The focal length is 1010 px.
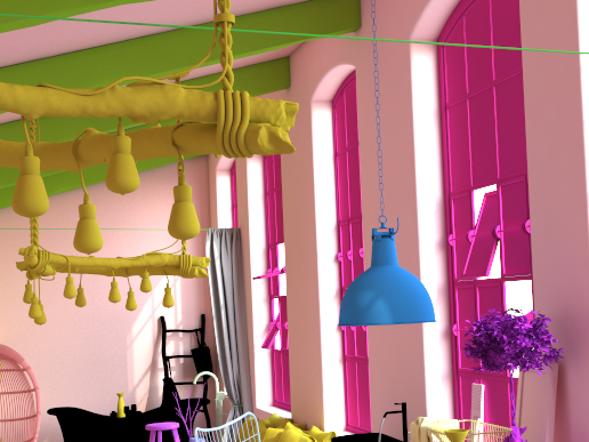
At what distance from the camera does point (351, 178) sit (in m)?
8.53

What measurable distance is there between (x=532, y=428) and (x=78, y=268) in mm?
5404

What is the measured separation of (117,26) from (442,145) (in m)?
2.23

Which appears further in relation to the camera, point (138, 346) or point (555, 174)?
point (138, 346)

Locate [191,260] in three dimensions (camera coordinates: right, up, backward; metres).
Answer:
(-0.87, -0.34, -8.61)

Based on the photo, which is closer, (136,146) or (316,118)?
(136,146)

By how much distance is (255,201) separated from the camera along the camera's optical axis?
447 inches

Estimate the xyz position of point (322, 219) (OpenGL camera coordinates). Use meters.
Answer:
(0.25, 0.01, -8.82)

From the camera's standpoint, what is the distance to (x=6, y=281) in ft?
41.8

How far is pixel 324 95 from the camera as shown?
884 centimetres

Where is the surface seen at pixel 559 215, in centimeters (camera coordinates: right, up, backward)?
(128, 3, -480)

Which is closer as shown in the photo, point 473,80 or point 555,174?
point 555,174

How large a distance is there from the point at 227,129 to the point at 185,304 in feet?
33.9

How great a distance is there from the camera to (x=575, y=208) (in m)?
4.66

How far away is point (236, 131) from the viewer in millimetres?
3109

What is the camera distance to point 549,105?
4.89m

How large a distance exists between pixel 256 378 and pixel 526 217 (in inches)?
242

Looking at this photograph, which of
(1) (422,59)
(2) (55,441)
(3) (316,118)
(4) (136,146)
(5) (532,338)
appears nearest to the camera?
(4) (136,146)

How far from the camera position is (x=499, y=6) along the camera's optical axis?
5869 mm

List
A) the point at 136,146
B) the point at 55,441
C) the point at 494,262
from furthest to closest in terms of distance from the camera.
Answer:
the point at 494,262 > the point at 55,441 > the point at 136,146

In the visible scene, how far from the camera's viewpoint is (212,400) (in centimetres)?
1327

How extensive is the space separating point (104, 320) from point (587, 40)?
941 centimetres

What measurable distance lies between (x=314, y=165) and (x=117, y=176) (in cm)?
584
